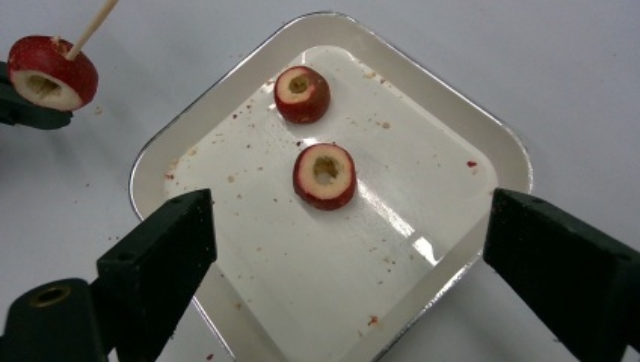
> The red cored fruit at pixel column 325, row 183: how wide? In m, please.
0.027
